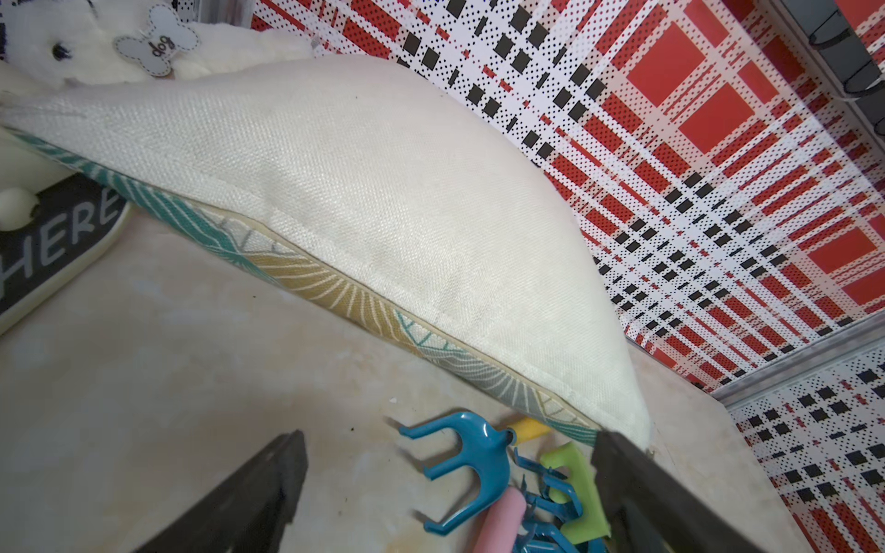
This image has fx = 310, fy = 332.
Q: How far would my fingertips travel in a straight line to get to the pink handle?
1) 90.6 cm
2) 18.9 cm
3) 53.7 cm
4) 31.8 cm
A: 2)
Q: In this wrist-cam shot, is the cream pillow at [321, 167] on the left or the right side of the fingers?
1) right
2) left
A: 2)
Q: Estimate the distance between the camera and the cream pillow.
1) 17.3 cm
2) 25.8 cm
A: 1)
Q: Measure how far the cream pillow sits above or below the gripper's centerline in the wrist view.
1) up 5.9 cm
2) down 5.9 cm
A: 1)
